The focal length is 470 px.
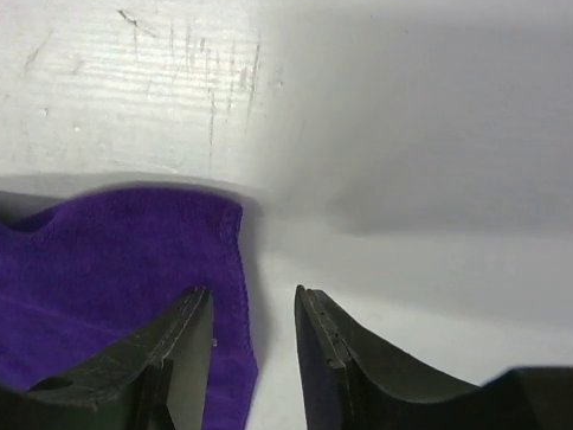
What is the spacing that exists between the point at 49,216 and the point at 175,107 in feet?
0.230

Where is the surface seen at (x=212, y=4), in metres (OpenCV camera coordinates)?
(-0.020, -0.056, 0.124)

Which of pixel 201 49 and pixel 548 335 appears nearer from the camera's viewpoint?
pixel 201 49

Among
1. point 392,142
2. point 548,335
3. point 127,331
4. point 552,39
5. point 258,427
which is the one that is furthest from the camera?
point 258,427

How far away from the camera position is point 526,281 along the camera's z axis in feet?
0.546

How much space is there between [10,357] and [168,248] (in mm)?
162

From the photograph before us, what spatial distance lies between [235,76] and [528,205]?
0.097 metres

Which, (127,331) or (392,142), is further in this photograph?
(127,331)

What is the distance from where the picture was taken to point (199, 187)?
0.163m

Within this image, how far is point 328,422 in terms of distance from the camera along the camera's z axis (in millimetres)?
93

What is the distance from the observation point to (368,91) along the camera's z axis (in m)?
0.133

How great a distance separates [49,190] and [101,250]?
3.3 cm

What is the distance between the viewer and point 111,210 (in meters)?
0.164

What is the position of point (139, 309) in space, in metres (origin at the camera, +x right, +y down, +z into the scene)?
(-0.062, 0.040, 0.192)

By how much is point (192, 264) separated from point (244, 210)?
0.031 meters

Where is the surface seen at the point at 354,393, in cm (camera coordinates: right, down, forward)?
(1.1, 2.8, 7.2)

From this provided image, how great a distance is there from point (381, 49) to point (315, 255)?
7.7 centimetres

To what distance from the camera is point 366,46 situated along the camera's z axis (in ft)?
0.412

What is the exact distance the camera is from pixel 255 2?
0.122 meters

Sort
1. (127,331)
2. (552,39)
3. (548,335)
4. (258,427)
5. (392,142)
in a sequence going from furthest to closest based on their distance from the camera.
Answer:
(258,427) > (127,331) > (548,335) > (392,142) > (552,39)

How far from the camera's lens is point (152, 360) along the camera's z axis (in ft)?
0.269

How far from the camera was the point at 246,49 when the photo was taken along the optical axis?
130 millimetres
